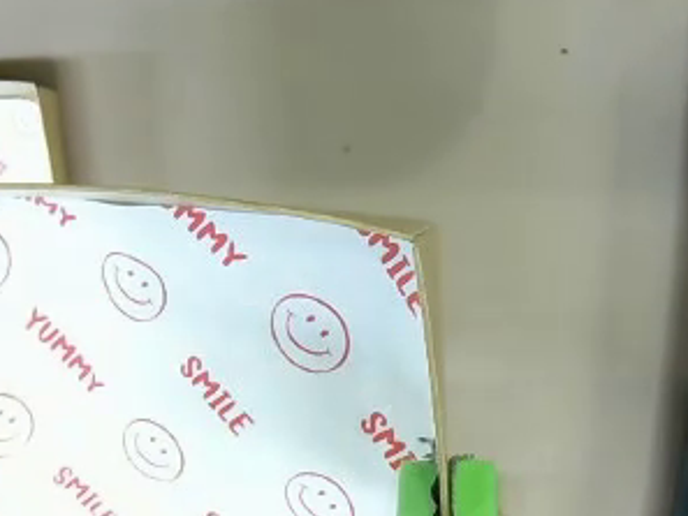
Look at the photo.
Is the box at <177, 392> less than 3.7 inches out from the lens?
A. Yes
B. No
B. No

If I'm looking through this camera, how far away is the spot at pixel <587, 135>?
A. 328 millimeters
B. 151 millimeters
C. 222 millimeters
A. 328 millimeters

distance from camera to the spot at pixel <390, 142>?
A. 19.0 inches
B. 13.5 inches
B. 13.5 inches

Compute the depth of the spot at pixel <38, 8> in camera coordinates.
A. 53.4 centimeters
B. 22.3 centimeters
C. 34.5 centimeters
C. 34.5 centimeters

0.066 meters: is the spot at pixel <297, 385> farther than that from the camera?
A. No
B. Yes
B. Yes

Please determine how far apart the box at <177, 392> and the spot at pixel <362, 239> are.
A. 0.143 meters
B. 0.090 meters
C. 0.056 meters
C. 0.056 meters

